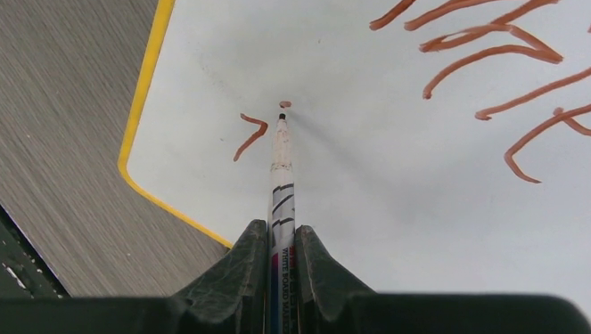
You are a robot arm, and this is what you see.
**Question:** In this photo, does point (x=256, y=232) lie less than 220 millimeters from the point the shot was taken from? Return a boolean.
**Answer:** true

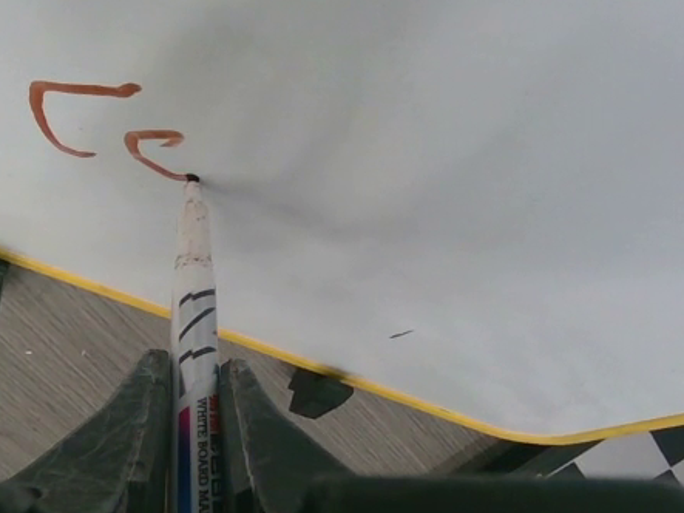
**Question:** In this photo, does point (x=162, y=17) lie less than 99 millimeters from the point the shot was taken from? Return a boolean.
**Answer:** false

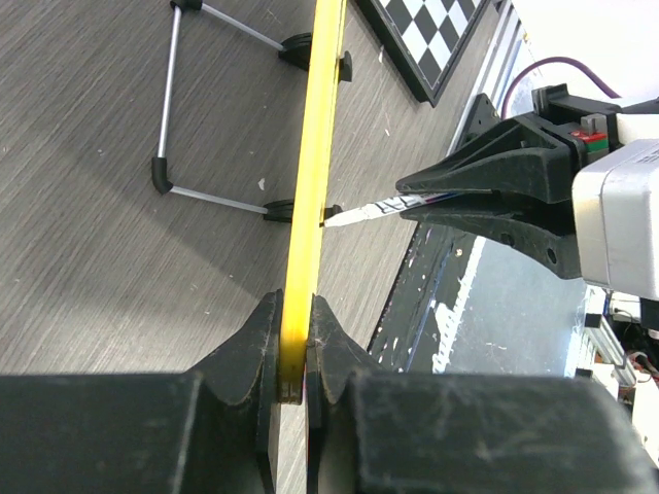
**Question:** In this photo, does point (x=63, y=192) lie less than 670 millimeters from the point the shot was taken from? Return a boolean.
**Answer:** true

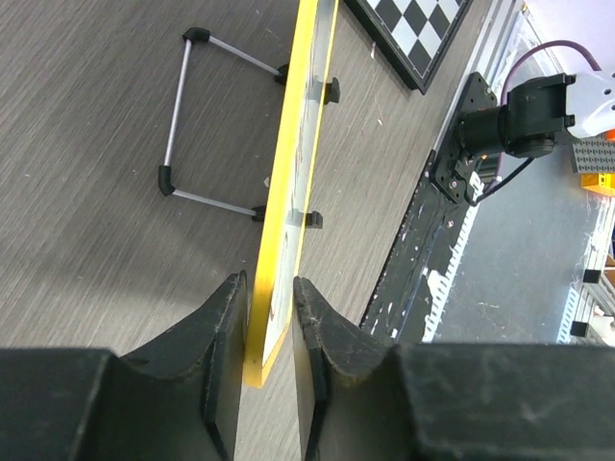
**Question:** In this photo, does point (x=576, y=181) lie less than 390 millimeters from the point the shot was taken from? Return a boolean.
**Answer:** false

